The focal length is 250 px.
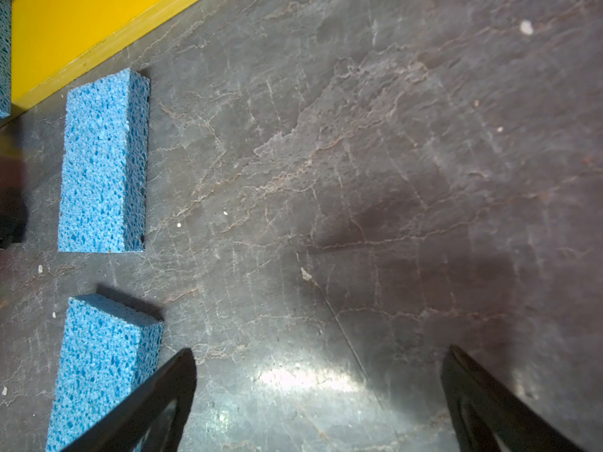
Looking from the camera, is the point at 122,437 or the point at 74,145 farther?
the point at 74,145

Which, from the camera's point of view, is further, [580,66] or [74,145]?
[74,145]

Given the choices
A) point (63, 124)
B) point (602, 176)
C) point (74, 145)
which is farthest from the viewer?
point (63, 124)

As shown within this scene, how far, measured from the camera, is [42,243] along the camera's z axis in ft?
0.79

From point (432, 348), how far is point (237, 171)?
13.3cm

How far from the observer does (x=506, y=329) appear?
97 mm

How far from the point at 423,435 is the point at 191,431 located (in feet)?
0.44

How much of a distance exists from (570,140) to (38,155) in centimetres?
38.7

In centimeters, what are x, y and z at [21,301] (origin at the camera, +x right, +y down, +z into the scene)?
(-25.7, 6.5, 25.0)

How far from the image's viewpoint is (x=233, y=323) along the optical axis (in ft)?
0.50

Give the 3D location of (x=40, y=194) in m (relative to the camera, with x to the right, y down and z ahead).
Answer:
(-0.239, -0.028, 0.246)

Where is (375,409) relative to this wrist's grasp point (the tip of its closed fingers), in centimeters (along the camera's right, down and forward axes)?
(3.0, 3.0, 2.1)

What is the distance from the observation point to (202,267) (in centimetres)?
16.3

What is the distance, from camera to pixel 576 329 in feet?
0.29

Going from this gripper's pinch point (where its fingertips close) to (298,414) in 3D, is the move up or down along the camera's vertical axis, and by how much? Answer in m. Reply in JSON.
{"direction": "down", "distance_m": 0.042}

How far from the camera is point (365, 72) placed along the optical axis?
0.411ft

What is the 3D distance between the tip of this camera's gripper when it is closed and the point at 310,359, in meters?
0.04

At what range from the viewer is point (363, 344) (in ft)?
0.39

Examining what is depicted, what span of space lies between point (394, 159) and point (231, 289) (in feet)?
0.37

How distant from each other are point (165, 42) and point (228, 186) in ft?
0.39

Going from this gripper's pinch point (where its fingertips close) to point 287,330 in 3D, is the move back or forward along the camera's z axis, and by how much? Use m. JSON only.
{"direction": "forward", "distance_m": 0.041}

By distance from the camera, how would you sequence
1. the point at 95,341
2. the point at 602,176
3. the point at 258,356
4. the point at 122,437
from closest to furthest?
the point at 122,437, the point at 602,176, the point at 258,356, the point at 95,341

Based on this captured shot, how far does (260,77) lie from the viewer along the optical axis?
0.15m

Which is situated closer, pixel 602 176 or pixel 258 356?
pixel 602 176

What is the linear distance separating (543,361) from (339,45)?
0.523 feet

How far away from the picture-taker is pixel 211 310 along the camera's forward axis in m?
0.16

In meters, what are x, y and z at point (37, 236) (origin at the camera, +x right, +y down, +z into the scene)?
(-0.239, 0.009, 0.244)
